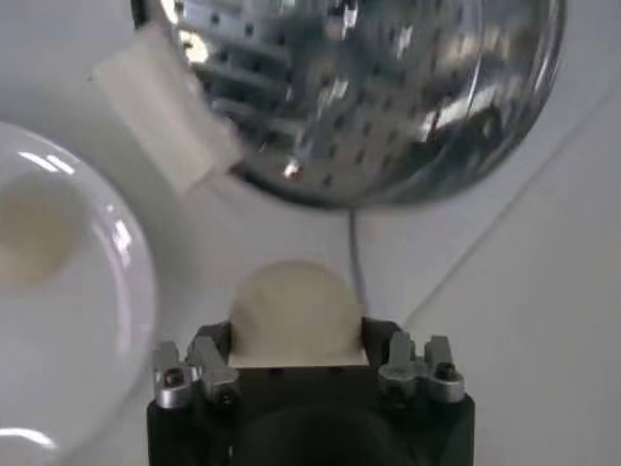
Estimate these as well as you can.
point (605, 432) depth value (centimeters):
75.5
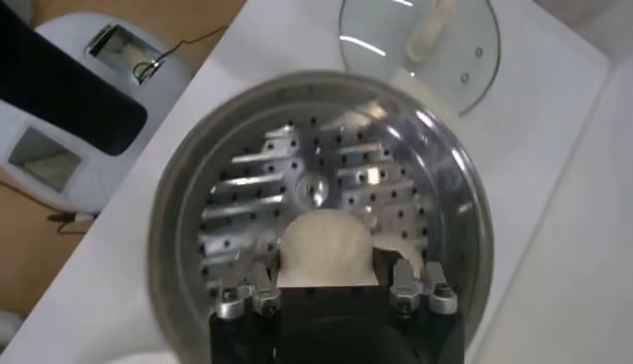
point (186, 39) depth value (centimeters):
123.4
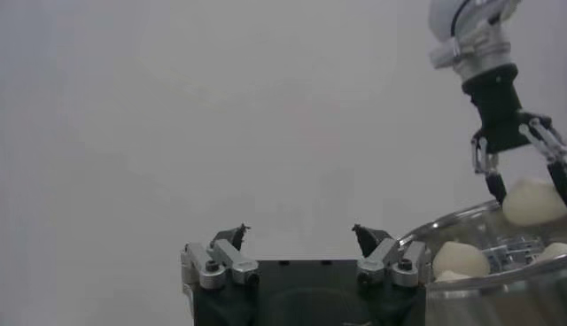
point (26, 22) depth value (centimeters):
66.6
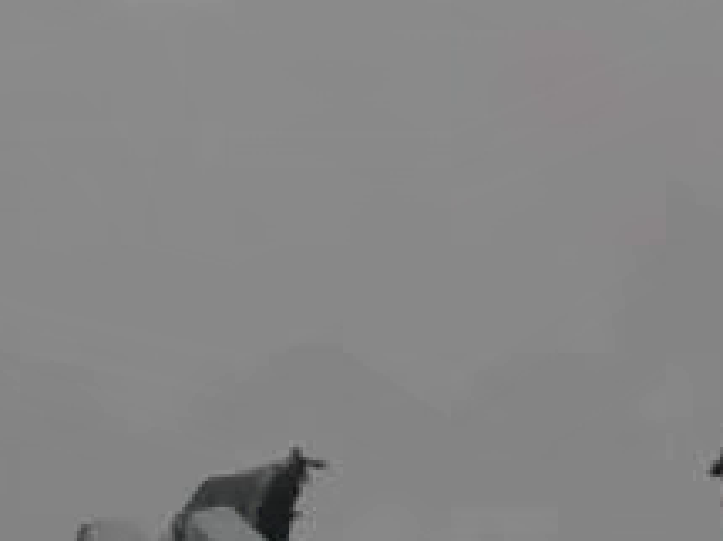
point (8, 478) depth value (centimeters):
68.6
